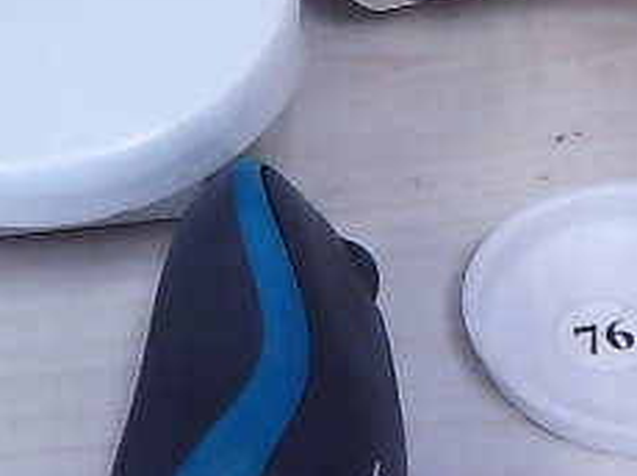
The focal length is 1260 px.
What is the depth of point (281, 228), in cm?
22.8
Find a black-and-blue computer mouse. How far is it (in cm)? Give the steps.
Location: (261, 469)
Edges: (130, 407), (405, 475)
Apparent size = √((405 − 130)² + (475 − 407)²) = 283 px
Actual size ≈ 4.8 cm
Distance = focal length × actual size ÷ apparent size = 1260 × 4.8 ÷ 283 = 21.4 cm
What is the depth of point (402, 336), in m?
0.269
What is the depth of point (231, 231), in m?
0.230
